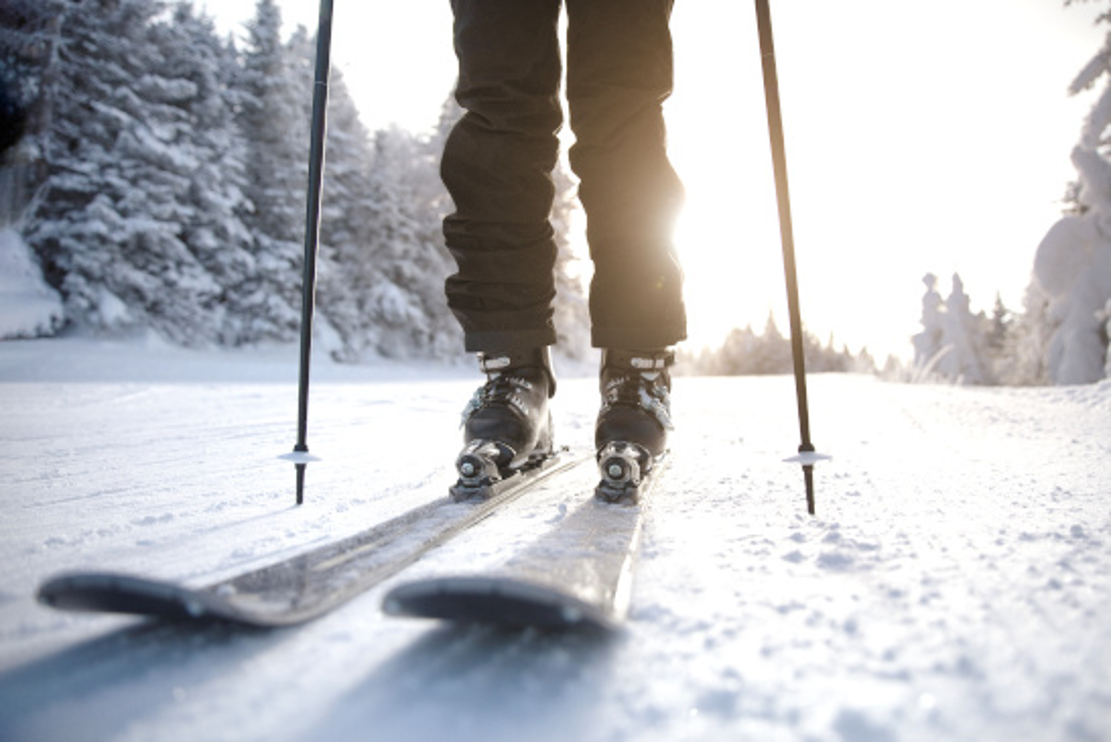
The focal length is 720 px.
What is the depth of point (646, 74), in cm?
113.2
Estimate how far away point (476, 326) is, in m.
1.137
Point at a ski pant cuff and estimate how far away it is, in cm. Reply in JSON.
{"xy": [508, 340], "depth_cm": 112.7}
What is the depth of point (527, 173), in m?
1.146
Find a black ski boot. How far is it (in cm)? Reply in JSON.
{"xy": [632, 419], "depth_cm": 103.2}
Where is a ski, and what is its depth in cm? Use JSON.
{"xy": [305, 570], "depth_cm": 60.9}
